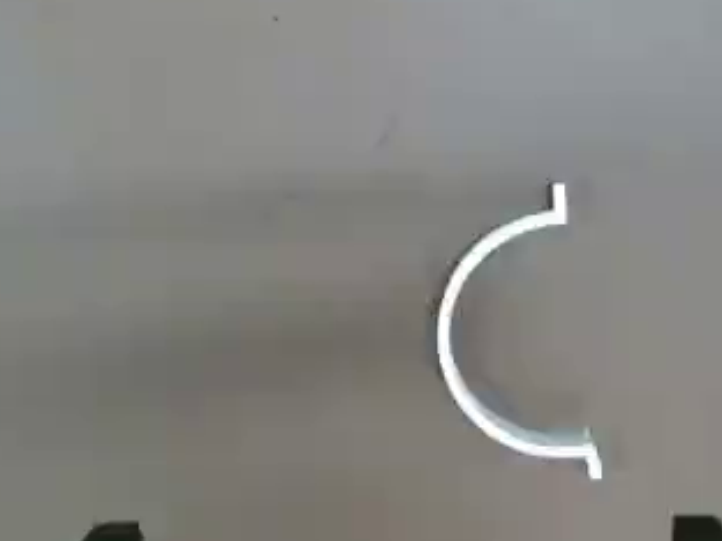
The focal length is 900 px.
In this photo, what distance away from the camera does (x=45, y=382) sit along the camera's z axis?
0.629 metres

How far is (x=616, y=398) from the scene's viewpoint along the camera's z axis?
58.3cm

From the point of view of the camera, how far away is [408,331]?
1.946 ft

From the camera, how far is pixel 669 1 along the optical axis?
52.8 centimetres

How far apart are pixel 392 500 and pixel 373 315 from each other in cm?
12.8

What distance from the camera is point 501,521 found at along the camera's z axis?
61.1 centimetres

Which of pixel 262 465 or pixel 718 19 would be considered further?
pixel 262 465

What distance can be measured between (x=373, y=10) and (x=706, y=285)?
0.907ft

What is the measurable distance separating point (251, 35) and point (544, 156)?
20.0cm

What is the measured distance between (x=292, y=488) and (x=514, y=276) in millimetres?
209

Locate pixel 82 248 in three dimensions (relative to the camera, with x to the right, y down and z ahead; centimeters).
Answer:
(-17.9, -1.5, 60.7)

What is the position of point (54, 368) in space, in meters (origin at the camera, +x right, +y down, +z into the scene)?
(-0.201, 0.064, 0.626)

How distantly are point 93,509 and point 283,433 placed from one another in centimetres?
14.1

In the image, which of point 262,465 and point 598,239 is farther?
point 262,465

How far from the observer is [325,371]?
0.605 metres

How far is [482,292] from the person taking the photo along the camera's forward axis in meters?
0.581

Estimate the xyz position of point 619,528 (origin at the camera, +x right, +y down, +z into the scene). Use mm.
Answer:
(175, 174, 600)

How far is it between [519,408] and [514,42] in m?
0.239

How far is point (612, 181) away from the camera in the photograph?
557 millimetres

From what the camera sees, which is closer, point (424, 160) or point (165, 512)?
point (424, 160)

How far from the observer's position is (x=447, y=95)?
22.02 inches
